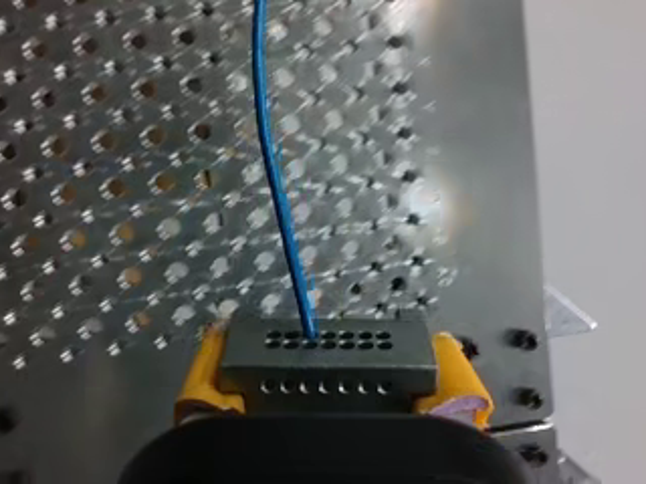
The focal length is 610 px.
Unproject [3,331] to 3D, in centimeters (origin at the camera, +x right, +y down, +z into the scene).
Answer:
(-13.7, 3.9, 26.0)

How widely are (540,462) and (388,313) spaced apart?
108mm

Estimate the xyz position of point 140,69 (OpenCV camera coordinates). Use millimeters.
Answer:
(-77, -72, 258)

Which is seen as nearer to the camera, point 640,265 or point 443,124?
point 443,124

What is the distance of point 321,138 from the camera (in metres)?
0.271

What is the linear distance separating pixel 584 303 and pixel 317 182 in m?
0.145

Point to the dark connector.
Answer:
(326, 343)

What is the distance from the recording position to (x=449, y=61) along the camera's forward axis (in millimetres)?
276

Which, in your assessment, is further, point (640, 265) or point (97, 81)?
point (640, 265)

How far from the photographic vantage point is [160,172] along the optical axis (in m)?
0.263

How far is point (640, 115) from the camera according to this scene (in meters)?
0.292

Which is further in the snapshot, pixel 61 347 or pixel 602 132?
pixel 602 132

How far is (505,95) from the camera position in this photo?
11.06 inches

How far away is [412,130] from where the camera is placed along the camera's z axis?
0.908 ft

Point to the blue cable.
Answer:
(281, 202)

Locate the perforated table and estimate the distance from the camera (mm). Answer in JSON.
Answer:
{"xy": [43, 202], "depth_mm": 258}

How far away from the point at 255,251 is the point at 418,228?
7.6 centimetres

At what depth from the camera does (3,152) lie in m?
0.254

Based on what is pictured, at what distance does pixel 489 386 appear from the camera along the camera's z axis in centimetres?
29.5

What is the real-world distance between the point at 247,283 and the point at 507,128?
139mm
